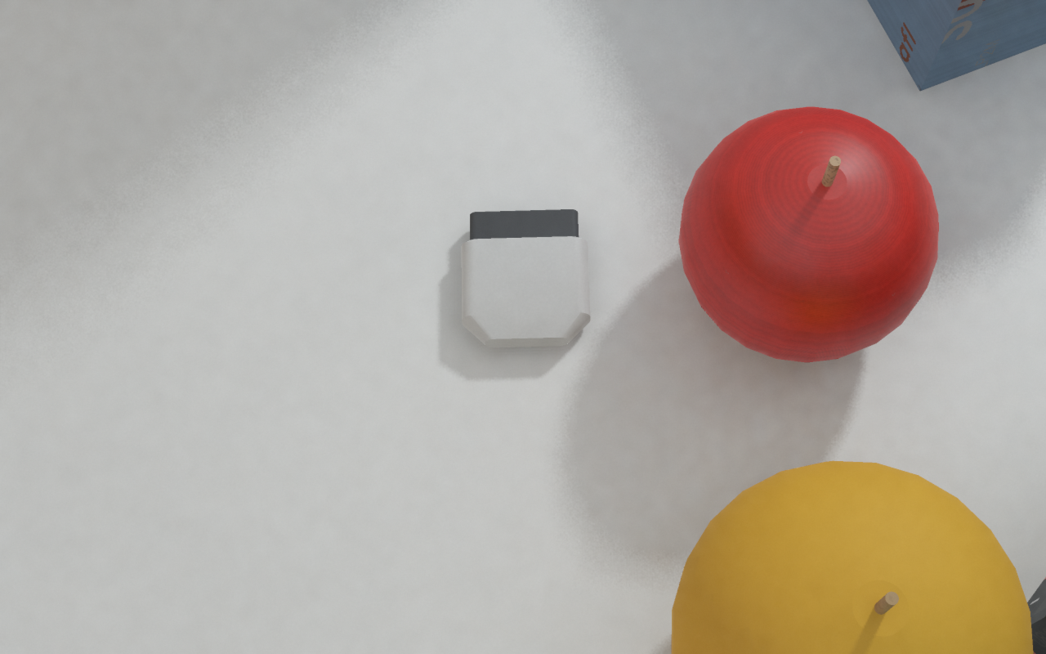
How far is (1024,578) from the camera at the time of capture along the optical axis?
13.84 inches

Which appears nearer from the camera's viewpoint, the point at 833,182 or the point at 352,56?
the point at 833,182

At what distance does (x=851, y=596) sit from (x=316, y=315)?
16.3 centimetres

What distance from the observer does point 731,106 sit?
39.9cm

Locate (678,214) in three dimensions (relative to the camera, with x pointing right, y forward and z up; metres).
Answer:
(0.041, 0.388, 0.030)

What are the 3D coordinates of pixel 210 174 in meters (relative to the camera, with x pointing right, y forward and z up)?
(-0.085, 0.396, 0.041)

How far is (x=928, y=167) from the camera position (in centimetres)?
39.1

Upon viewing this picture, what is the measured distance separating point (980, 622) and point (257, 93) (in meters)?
0.236

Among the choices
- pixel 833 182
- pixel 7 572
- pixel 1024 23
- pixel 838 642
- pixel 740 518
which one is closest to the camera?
pixel 838 642

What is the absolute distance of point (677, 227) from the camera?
1.269 ft

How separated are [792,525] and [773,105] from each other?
5.79 inches

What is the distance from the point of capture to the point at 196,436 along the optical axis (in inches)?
14.53

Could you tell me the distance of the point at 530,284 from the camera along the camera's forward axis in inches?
14.61

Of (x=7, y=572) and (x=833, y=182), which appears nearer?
(x=833, y=182)

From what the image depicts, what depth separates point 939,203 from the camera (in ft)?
1.271

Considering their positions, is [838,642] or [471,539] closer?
[838,642]

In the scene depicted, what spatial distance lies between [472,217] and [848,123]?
0.100 meters

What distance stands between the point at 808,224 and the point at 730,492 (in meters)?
0.074

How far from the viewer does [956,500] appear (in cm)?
30.6

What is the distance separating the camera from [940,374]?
0.370 metres

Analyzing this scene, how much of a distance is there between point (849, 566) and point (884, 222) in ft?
0.274

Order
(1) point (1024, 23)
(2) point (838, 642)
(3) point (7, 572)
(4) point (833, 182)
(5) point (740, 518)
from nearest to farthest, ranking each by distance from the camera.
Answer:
1. (2) point (838, 642)
2. (5) point (740, 518)
3. (4) point (833, 182)
4. (3) point (7, 572)
5. (1) point (1024, 23)

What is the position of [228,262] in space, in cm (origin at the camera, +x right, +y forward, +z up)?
(-7.8, 38.6, 1.7)
